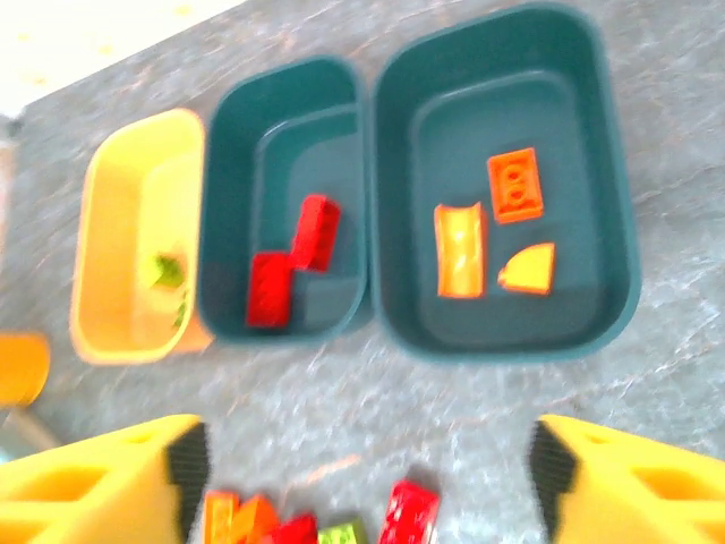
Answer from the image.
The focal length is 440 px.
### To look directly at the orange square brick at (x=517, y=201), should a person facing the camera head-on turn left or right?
left

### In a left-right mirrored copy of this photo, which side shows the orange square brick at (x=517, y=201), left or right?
left

